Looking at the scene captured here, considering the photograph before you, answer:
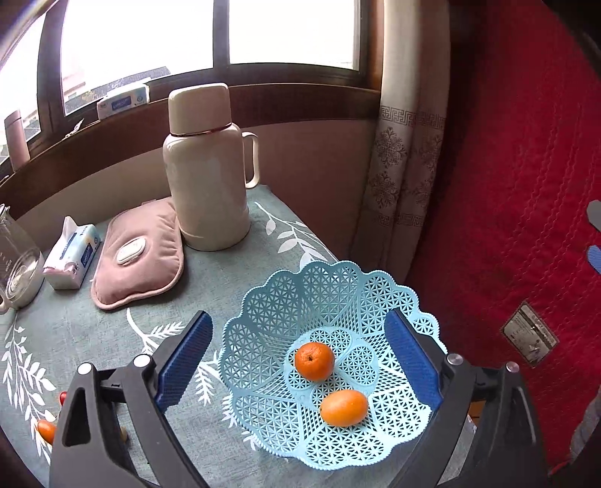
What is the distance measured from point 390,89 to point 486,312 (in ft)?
2.99

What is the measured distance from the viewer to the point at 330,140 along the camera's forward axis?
2.233 ft

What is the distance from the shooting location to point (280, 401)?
18.7cm

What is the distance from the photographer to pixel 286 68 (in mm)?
552

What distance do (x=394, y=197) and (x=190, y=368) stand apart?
33.03 inches

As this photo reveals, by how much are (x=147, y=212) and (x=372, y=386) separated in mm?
421

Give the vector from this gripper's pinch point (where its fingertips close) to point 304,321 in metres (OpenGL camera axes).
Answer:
(0.008, -0.051, -0.128)

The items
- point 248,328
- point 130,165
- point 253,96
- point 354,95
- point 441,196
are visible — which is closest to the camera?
point 248,328

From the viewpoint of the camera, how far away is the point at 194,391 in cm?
19.0

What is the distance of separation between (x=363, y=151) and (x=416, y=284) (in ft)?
2.14

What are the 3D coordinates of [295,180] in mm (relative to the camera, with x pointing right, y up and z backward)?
(-10, 210, -703)

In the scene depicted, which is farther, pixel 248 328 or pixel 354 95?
pixel 354 95

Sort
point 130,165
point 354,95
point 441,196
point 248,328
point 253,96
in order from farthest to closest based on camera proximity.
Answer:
1. point 441,196
2. point 354,95
3. point 253,96
4. point 130,165
5. point 248,328

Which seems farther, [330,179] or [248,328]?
[330,179]

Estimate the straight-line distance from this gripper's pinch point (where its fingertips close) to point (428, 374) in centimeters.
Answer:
8.2

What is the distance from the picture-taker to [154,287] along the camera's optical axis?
0.859ft

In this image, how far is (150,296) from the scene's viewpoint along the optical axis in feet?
0.88

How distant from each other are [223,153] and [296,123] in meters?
0.40

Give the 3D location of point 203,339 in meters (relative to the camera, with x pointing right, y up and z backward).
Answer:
(-0.045, -0.044, -0.097)

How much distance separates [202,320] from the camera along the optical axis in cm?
9.9

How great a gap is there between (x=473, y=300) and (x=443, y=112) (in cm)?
73.4

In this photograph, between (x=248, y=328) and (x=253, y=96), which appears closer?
(x=248, y=328)

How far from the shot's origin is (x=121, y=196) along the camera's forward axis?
17.04 inches

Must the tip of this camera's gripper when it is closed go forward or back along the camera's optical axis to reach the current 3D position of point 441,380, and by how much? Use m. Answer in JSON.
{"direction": "back", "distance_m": 0.071}

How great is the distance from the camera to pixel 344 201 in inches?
34.71

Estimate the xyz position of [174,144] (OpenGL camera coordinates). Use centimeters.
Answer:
(-15.9, 13.3, -24.6)

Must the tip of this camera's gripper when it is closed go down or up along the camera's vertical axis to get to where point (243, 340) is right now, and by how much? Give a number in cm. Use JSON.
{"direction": "down", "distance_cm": 5.6}
